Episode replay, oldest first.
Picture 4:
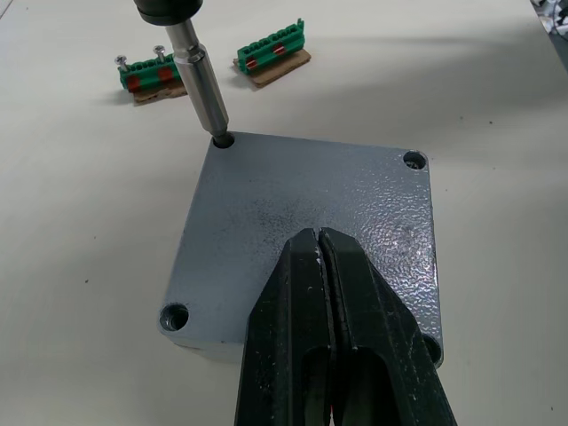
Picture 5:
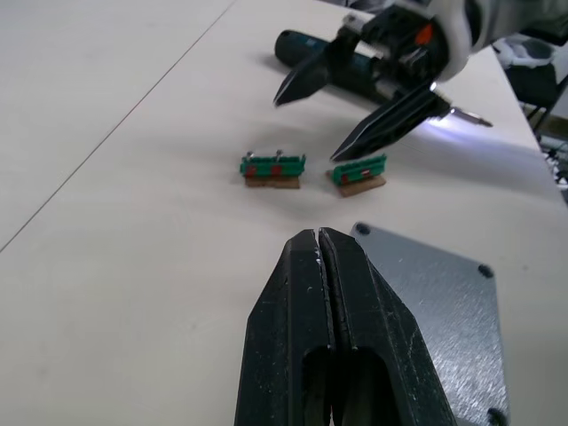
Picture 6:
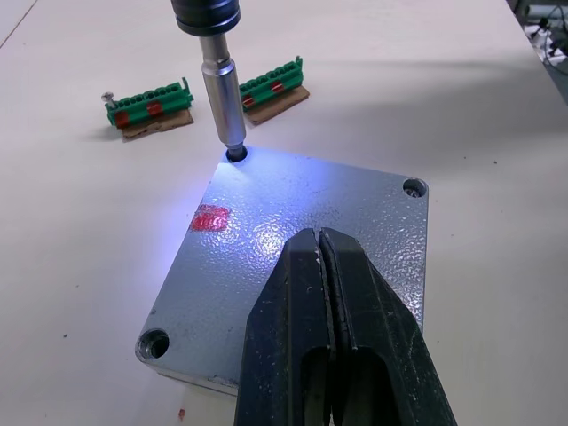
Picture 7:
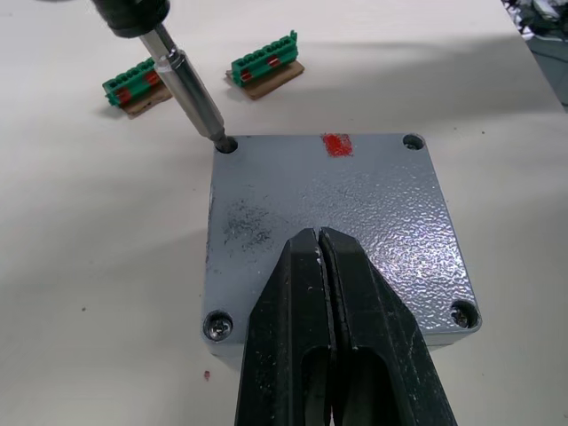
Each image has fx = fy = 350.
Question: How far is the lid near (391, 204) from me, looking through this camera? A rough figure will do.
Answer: Around 11 centimeters

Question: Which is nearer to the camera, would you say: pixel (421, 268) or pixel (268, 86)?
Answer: Pixel (421, 268)

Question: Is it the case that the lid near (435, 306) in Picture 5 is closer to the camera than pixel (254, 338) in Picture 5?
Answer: No

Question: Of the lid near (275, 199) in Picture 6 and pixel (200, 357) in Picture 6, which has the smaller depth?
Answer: Pixel (200, 357) in Picture 6

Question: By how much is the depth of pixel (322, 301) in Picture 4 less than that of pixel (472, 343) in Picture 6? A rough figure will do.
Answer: 5 centimeters

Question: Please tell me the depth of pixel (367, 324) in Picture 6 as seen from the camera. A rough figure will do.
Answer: Around 6 centimeters

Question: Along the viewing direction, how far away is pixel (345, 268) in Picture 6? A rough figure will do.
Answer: Around 7 centimeters

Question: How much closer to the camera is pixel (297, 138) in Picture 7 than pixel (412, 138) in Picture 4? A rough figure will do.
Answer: 6 centimeters

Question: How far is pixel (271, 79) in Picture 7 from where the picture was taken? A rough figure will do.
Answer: Around 20 centimeters

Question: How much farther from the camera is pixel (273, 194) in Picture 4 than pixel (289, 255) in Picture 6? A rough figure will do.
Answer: 3 centimeters

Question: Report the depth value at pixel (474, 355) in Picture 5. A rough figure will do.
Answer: Around 13 centimeters

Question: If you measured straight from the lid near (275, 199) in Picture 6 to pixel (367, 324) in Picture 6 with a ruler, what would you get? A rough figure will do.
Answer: Around 6 centimeters

